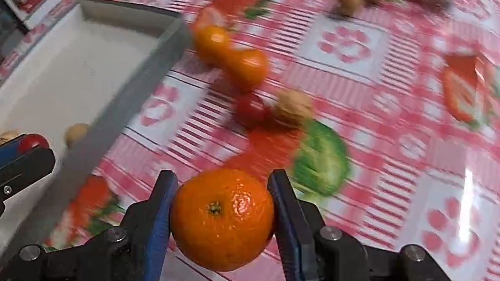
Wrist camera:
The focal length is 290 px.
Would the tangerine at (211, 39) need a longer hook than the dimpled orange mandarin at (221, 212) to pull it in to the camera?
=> Yes
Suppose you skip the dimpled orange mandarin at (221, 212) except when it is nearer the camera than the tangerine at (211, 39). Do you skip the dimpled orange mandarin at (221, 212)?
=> No
